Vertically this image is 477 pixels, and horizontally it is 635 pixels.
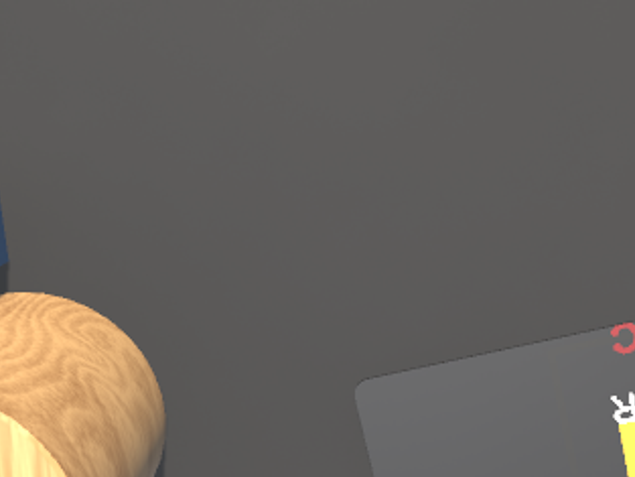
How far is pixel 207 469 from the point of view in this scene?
20.0 centimetres

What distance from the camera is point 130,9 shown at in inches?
7.20

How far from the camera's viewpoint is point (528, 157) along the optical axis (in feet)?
0.601

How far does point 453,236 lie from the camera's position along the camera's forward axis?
0.615ft

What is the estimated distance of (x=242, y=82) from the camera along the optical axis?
0.184 meters

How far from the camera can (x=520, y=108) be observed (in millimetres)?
182

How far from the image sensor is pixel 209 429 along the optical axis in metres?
0.199

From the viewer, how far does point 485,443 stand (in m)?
0.195
